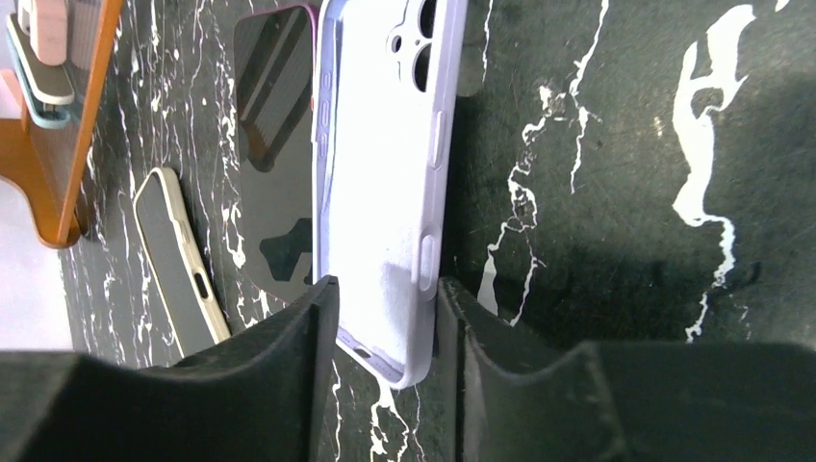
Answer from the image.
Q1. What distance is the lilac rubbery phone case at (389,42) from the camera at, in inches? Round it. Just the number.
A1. 6

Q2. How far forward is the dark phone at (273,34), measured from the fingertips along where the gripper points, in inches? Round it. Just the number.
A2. 5

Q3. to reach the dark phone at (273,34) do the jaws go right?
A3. No

